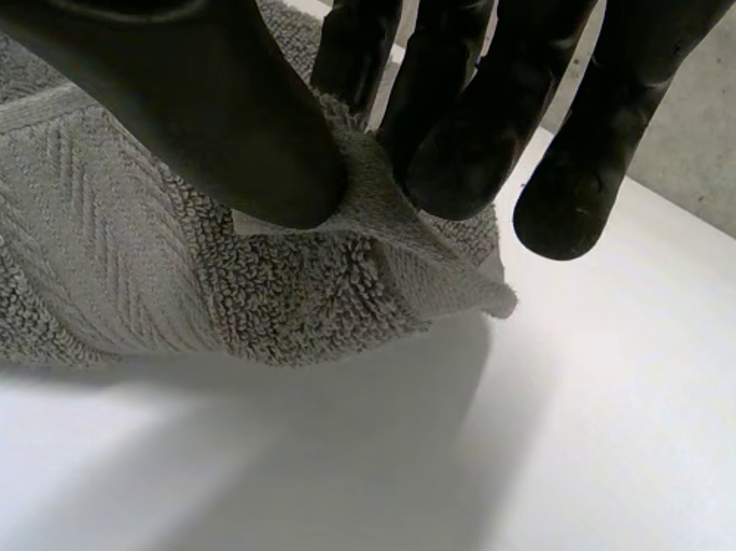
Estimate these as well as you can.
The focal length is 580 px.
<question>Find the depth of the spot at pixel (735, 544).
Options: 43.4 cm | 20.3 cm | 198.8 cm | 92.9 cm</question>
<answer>20.3 cm</answer>
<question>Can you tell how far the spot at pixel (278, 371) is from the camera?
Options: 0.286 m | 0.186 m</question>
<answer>0.186 m</answer>
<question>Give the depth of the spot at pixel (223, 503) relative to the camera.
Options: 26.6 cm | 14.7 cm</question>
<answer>14.7 cm</answer>
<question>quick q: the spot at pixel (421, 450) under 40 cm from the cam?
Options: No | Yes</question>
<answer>Yes</answer>
